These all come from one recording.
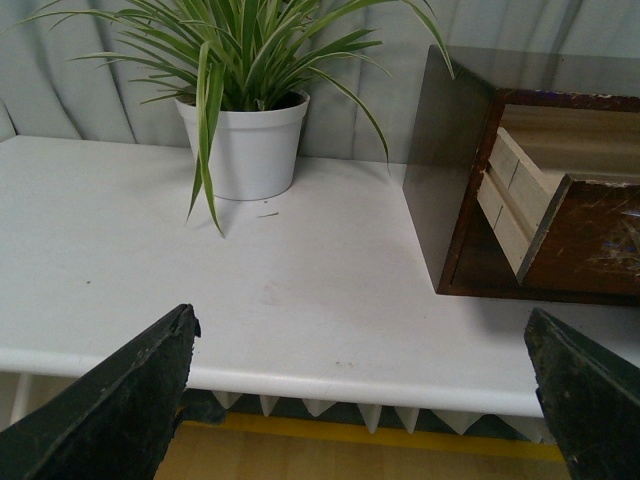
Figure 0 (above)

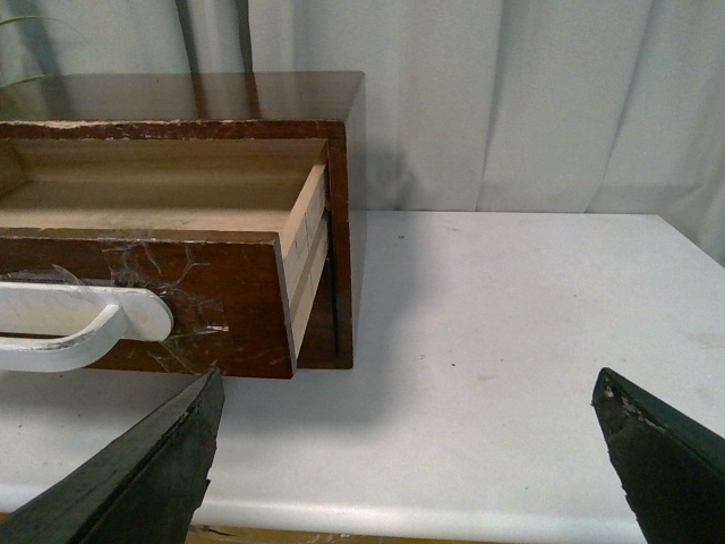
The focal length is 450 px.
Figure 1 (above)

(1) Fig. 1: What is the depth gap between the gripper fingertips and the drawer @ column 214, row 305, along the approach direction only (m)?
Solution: 0.092 m.
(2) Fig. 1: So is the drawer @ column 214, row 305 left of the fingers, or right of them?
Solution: Left.
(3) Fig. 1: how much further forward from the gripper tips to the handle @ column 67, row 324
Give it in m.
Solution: 0.095 m.
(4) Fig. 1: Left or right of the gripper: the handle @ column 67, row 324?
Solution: Left.
